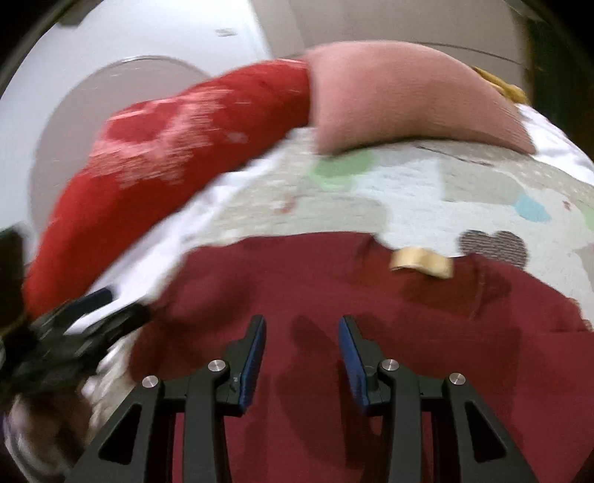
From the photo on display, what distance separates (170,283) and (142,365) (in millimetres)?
86

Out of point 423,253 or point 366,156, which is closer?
point 423,253

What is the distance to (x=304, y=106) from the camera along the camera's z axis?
0.413m

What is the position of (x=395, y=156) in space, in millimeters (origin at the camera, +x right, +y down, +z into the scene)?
(127, -139, 256)

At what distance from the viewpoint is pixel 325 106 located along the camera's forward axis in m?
0.261

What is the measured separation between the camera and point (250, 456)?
0.104 metres

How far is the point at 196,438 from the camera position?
0.044 metres

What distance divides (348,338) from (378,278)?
0.086 metres

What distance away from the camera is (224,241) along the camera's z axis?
0.255m

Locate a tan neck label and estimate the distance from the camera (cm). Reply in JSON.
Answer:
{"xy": [423, 262], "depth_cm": 15.5}

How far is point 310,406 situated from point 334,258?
0.380 feet

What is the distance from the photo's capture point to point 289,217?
0.256m

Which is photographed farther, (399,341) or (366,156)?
(366,156)

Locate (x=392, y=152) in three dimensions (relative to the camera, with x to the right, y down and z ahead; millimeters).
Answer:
(125, -147, 262)

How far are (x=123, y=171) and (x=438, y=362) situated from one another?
444 mm

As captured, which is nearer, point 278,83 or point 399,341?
point 399,341

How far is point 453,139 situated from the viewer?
0.261m

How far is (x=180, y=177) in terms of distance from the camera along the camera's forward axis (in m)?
0.319
